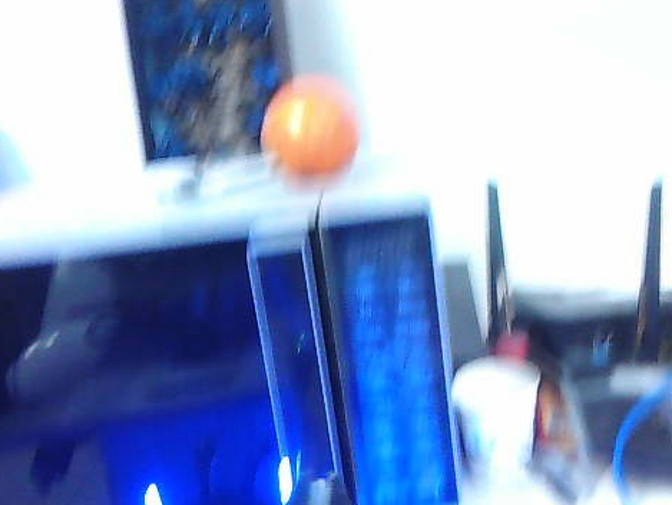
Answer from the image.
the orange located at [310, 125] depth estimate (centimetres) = 49
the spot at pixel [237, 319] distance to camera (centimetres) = 46
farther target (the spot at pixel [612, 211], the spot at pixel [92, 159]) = spot at pixel [92, 159]
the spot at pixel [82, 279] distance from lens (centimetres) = 46
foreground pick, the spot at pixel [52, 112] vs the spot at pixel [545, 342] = spot at pixel [545, 342]
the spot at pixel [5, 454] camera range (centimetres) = 50
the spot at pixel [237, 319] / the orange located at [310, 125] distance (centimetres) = 15
